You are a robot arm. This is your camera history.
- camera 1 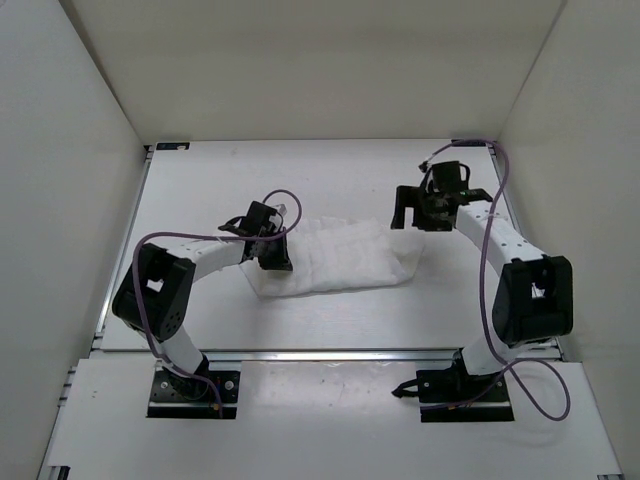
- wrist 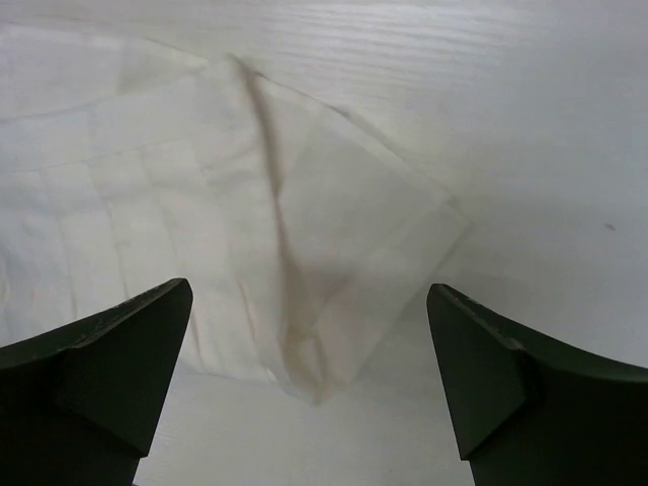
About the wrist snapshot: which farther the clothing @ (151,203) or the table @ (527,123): clothing
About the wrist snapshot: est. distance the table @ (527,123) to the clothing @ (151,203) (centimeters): 22.8
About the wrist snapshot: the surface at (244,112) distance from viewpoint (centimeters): 22.9
